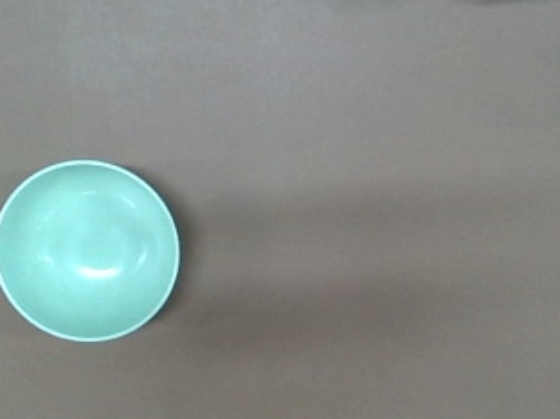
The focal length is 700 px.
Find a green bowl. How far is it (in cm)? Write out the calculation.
Position in the image: (87, 245)
Opposite edges: (86, 160), (86, 340)
Span in the image = 340 − 160 = 180 px
Actual span ≈ 13.5 cm
Depth = focal length × actual span / span in the image = 700 × 13.5 / 180 = 52.5 cm
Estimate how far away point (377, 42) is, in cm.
53.5
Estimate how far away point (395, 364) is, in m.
0.57
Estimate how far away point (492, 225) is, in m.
0.56
